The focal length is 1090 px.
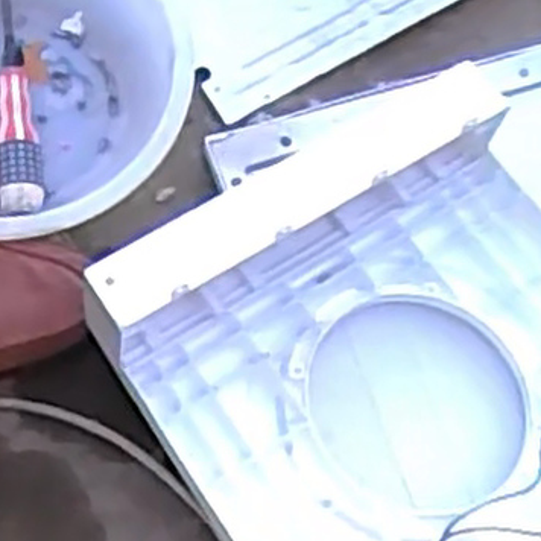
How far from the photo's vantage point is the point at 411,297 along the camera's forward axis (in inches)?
28.84

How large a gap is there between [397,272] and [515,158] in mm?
129

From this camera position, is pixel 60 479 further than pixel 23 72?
No

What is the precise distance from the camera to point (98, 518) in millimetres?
700

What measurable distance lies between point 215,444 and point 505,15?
397 mm

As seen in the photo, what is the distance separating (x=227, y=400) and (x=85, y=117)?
249 mm

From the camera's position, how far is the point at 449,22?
83.2 centimetres

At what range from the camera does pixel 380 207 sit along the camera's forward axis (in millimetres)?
748

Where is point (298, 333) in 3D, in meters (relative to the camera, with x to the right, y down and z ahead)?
(0.017, 0.040, 0.718)

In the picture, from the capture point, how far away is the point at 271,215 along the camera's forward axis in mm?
656

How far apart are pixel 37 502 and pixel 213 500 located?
12.1 centimetres

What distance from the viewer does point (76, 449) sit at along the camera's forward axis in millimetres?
717

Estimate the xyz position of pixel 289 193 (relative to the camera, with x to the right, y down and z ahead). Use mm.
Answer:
(11, -47, 666)

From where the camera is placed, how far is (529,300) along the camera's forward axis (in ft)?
2.454

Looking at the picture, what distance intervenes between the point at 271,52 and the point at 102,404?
0.970ft

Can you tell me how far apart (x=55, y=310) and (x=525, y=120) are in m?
0.362

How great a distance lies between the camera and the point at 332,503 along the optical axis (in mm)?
678

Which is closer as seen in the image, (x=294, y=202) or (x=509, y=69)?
(x=294, y=202)

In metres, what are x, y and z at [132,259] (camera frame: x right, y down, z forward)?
(-0.081, -0.007, 0.641)

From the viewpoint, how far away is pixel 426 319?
2.410 feet
